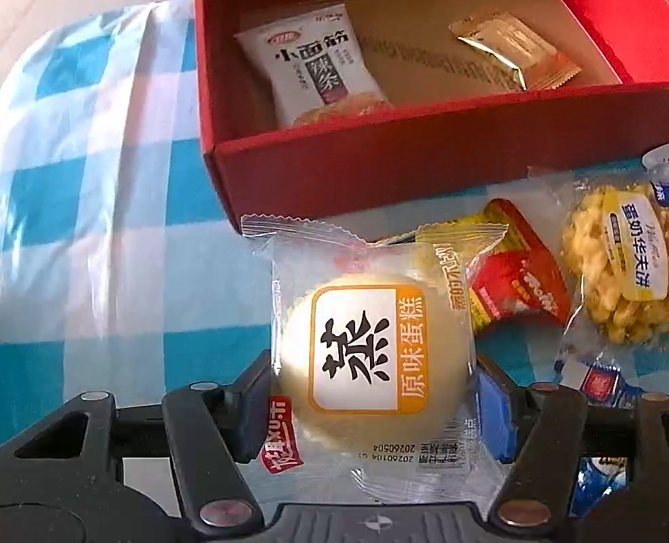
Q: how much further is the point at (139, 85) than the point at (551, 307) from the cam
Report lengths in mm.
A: 79
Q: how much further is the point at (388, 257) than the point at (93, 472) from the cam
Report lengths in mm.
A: 72
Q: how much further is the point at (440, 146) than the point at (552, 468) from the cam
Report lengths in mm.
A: 140
